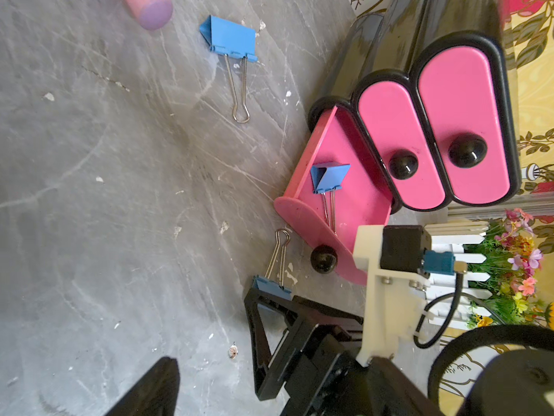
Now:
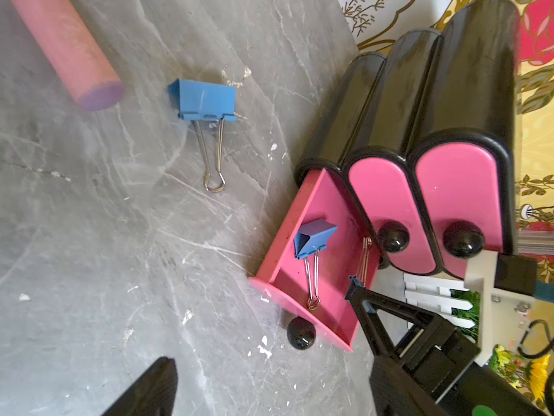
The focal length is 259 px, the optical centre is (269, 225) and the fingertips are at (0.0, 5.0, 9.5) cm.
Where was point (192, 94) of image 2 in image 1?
[221, 30]
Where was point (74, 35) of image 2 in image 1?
out of view
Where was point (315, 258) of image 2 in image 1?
[331, 196]
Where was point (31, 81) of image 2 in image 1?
[99, 7]
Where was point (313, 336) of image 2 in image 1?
[334, 263]
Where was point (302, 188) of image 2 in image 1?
[315, 131]
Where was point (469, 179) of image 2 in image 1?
[468, 85]
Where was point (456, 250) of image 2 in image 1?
[461, 157]
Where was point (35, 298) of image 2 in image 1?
[107, 182]
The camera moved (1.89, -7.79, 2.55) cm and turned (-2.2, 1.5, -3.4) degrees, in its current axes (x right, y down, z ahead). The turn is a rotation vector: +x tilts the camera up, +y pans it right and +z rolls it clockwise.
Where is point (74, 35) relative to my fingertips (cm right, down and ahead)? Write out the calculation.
Same point in image 1: out of view, so can't triangulate
Depth ≈ 12.8 cm
Right of the camera ≈ -9.7 cm
Down from the camera ≈ -8.8 cm
From the fingertips = (right, down, depth) - fingertips = (-9.7, -8.8, 12.8) - (0.0, 5.0, 9.5) = (-9.7, -13.8, 3.3) cm
Between the fingers? no
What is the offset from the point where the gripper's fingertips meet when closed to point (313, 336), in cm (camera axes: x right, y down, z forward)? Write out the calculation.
Same point in image 1: (334, 263)
Lens distortion: small
With the camera's turn undone = (334, 263) rotated by (2.2, -1.5, 3.4) degrees = (324, 256)
Parallax in y = 256 - 336 = -80 px
Pixels from centre = 256 - 225 = 31 px
Depth = (focal length * move down - pixels from centre * move ahead) / parallax = (259 * (-7.79) - 31 * 2.55) / (-80) = (-2017.61 - 79.05) / (-80) = -2096.66 / (-80) = 26.2 cm
Right of the camera ≈ 4.4 cm
Down from the camera ≈ 10.5 cm
From the fingertips = (right, down, depth) - fingertips = (4.4, 10.5, 26.2) - (0.0, 5.0, 9.5) = (4.4, 5.5, 16.7) cm
Between the fingers? no
